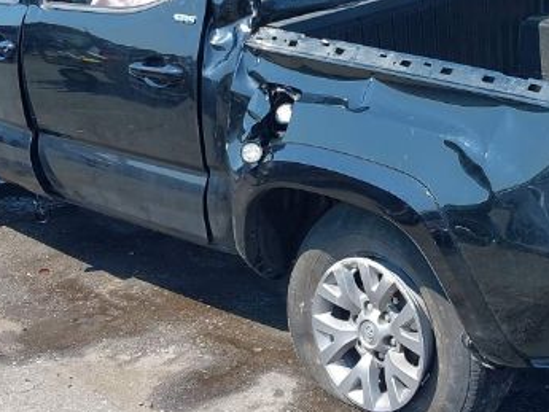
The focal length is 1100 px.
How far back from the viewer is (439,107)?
329cm

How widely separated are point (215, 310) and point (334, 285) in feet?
4.20

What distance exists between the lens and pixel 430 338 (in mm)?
3640

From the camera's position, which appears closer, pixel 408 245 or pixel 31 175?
pixel 408 245

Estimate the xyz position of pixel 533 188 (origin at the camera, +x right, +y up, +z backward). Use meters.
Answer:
(0.74, 0.05, -3.09)

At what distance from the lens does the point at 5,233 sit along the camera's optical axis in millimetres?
6236

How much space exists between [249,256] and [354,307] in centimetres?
47

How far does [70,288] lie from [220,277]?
69 centimetres

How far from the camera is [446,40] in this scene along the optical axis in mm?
4892

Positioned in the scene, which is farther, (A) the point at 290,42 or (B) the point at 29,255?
(B) the point at 29,255

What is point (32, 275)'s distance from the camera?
5.57m

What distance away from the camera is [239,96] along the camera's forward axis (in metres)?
3.90

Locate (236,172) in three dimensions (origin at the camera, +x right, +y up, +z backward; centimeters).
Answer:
(-13, 12, -396)

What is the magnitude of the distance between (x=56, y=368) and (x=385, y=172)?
1804 millimetres

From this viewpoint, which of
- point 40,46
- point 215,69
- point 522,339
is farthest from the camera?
point 40,46

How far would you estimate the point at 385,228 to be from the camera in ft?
12.0

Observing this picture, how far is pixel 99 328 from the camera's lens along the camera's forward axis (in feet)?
16.1

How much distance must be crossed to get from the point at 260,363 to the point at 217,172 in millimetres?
856

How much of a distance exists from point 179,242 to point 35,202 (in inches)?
48.3

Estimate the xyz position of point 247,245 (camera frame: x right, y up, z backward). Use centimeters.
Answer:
(-9, -14, -406)

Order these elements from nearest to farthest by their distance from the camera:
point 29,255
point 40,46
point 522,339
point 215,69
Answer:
point 522,339 < point 215,69 < point 40,46 < point 29,255

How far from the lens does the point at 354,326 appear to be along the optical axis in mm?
3871

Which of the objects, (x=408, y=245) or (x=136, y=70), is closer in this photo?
(x=408, y=245)
